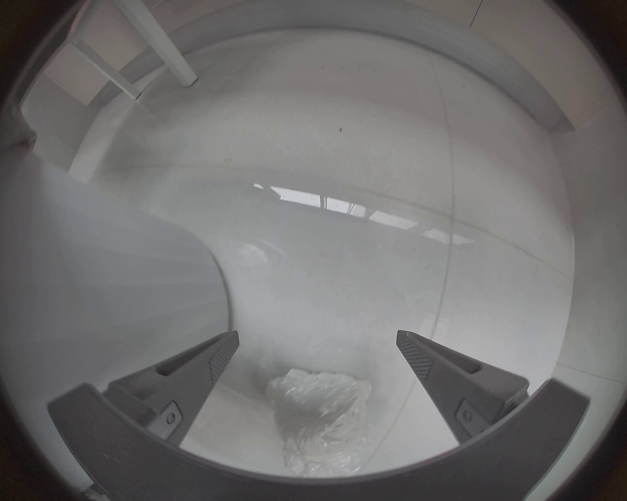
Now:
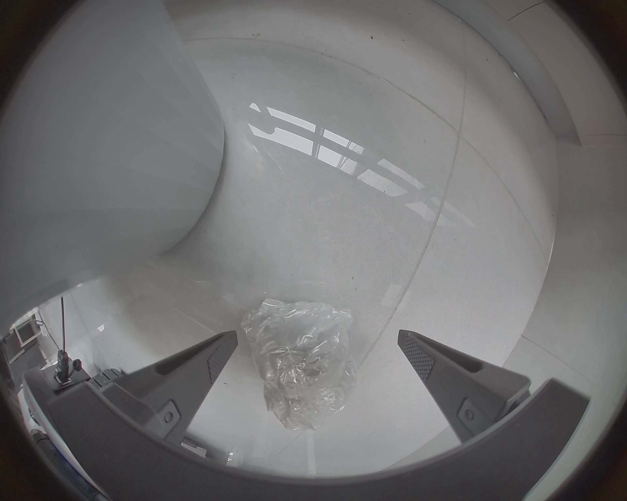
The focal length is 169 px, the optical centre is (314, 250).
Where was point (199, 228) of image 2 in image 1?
hidden
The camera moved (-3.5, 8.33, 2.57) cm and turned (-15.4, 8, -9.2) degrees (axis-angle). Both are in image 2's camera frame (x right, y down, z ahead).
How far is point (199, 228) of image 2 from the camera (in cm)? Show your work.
Same point in image 1: hidden, so can't triangulate
Depth ≈ 13.6 cm
